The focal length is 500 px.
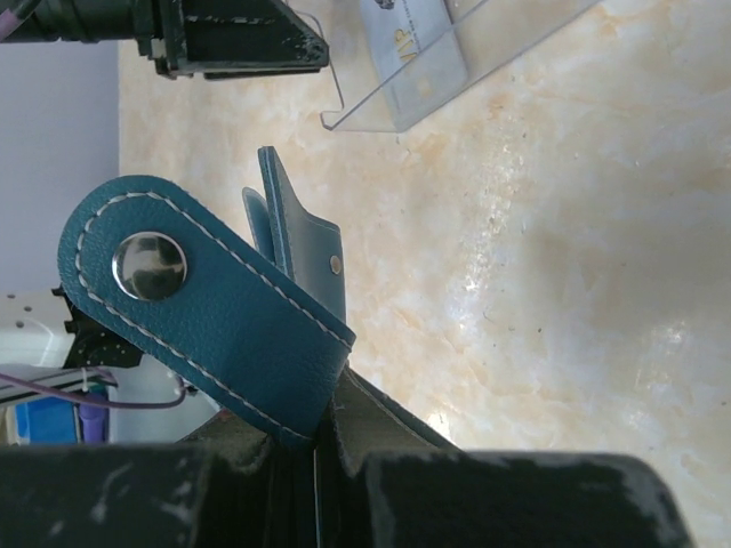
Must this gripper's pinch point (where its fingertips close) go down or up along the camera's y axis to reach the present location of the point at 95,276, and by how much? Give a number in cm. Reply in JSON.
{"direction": "up", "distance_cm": 2.1}

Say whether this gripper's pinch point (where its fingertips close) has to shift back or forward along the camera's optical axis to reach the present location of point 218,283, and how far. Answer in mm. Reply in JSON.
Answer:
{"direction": "back", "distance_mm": 70}

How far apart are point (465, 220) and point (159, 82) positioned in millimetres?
448

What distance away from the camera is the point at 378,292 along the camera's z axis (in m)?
0.358

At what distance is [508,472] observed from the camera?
0.033 meters

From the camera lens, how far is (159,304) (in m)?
0.075

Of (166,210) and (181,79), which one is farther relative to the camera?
(181,79)

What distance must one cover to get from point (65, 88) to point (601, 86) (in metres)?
0.700

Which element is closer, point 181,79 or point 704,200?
point 704,200

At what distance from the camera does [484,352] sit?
30.2 cm

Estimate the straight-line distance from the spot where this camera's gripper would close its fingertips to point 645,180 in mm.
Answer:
176

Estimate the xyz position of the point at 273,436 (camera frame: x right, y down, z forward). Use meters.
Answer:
(-0.015, 0.026, 0.079)

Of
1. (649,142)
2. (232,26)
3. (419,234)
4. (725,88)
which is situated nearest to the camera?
(725,88)

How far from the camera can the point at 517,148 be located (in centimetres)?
27.0

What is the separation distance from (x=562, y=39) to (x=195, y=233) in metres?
0.236

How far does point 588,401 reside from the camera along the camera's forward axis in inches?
10.34

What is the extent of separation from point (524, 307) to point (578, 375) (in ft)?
0.143

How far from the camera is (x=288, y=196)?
0.440 feet

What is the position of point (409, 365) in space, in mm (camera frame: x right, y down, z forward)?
(30, 64, 347)

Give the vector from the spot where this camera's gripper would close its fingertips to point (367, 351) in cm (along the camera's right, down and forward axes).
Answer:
(1.7, 3.7, 22.8)

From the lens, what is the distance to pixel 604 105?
23.8 cm

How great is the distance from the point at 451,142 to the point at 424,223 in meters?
0.053

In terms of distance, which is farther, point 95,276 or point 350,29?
point 350,29

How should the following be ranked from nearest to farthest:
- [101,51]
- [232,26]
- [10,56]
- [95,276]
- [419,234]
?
1. [95,276]
2. [232,26]
3. [419,234]
4. [10,56]
5. [101,51]

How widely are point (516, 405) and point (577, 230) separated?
0.350 ft

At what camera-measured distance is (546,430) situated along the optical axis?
281 mm

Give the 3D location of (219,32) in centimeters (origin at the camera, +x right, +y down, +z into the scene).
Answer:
(-7.7, -12.8, 25.6)
